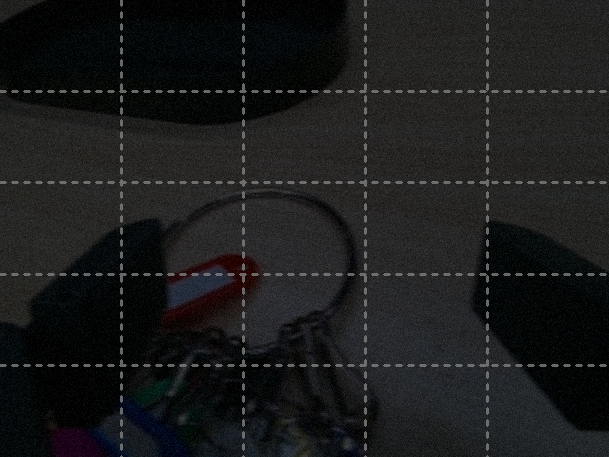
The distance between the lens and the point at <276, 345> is 13.1cm.
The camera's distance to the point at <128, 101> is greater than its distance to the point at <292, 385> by 11.9cm.
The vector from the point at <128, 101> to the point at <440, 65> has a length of 19.2cm.
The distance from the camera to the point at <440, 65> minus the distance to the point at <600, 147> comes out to 6.4cm.
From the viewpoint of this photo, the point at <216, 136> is 23.2cm away.
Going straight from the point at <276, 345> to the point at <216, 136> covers 14.1cm.
